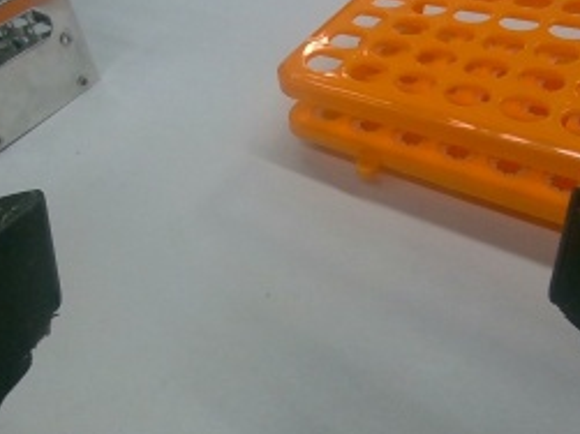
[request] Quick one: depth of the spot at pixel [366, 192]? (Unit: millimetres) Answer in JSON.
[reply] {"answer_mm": 245}
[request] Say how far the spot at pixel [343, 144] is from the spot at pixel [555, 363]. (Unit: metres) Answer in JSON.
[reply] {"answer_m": 0.126}
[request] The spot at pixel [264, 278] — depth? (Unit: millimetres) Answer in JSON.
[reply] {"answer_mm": 216}
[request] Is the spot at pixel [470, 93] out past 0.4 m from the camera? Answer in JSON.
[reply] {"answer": false}
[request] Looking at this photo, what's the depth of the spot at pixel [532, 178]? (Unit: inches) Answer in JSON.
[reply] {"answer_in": 8.1}
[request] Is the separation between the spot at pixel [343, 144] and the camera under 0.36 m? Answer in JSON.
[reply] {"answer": true}
